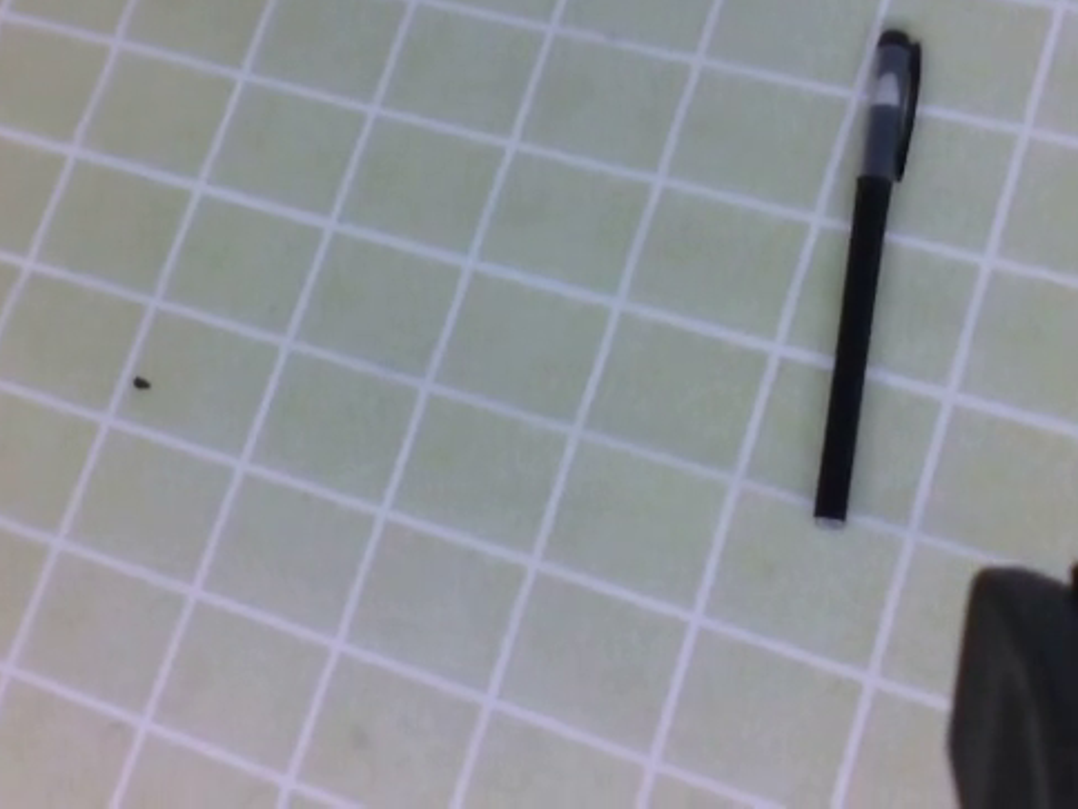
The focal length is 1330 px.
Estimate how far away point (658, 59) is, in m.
0.412
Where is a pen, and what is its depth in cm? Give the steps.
Location: (896, 72)
Edge pixels: (835, 525), (901, 33)
Span in pixels = √((901 - 835)² + (525 - 33)²) = 496 px
True span ≈ 14.6 cm
Distance = focal length × true span / span in pixels = 1330 × 14.6 / 496 = 39.1 cm
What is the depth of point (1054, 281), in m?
0.373
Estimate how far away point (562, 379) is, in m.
0.393
